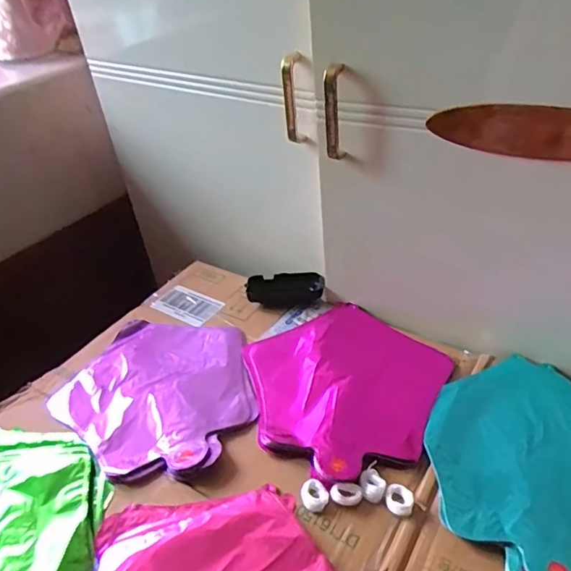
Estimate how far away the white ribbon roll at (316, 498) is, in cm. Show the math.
Edges: (314, 478), (314, 513)
True span ≈ 3.5 cm
Apparent span = 513 − 478 = 35 px
Focal length ≈ 510 px
Depth = focal length × true span ÷ apparent span = 510 × 3.5 ÷ 35 = 51.0 cm
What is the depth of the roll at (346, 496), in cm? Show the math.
Edges: (329, 494), (362, 494)
True span ≈ 3.2 cm
Apparent span = 362 − 329 = 33 px
Depth = focal length × true span ÷ apparent span = 510 × 3.2 ÷ 33 = 49.5 cm
